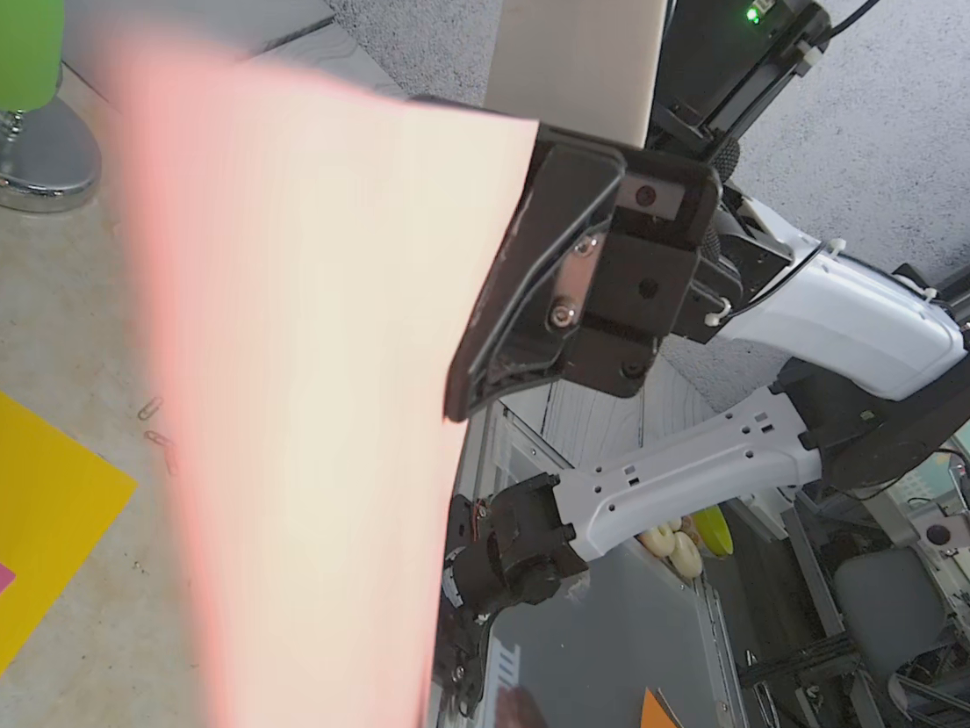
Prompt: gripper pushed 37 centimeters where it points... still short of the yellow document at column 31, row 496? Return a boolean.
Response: False

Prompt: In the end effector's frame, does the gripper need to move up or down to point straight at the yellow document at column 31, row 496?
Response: Down

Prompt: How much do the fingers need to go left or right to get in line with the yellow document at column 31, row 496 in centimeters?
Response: Left by 24.8 centimeters

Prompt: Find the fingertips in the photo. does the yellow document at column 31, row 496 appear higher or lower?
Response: Higher

